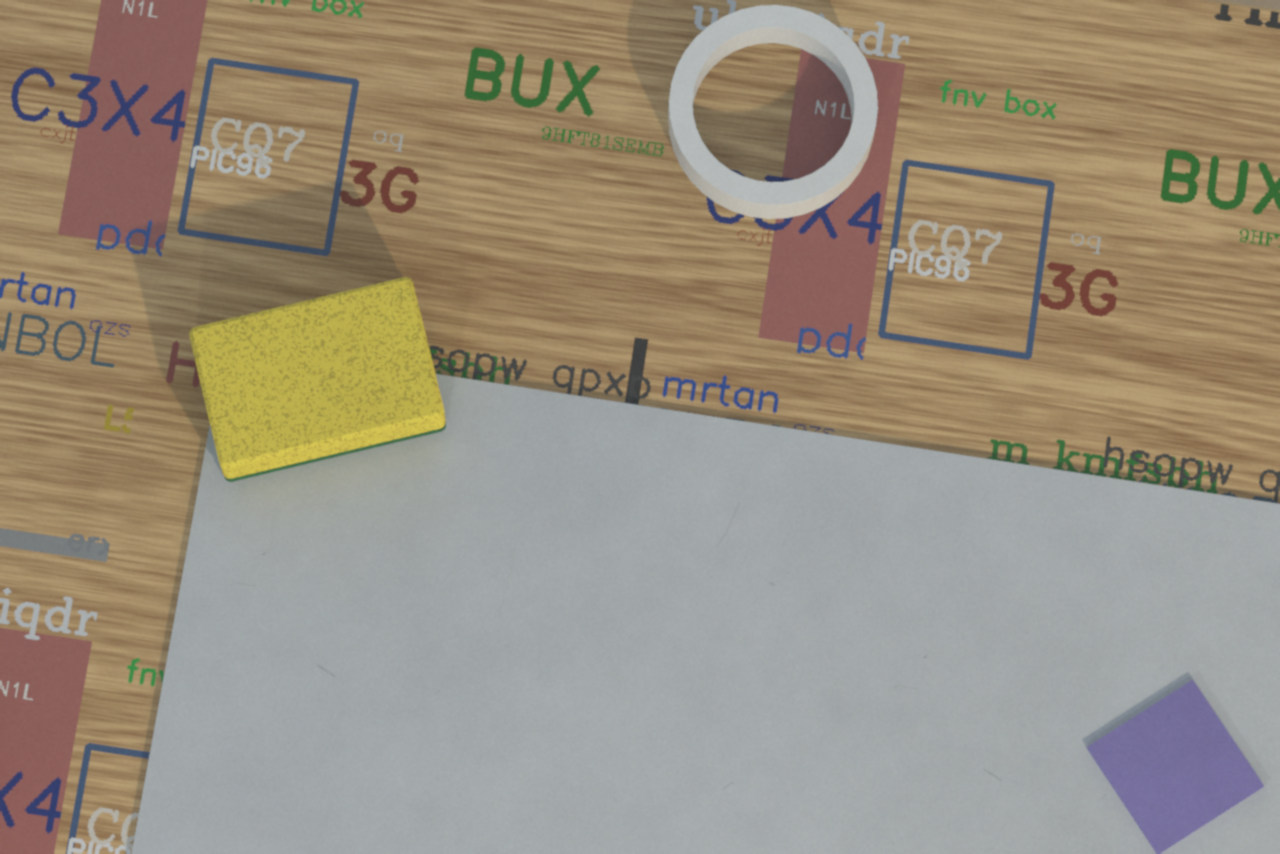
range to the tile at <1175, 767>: 213 centimeters.
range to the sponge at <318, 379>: 213 centimeters.
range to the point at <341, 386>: 213 centimeters.
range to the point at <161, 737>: 213 centimeters.
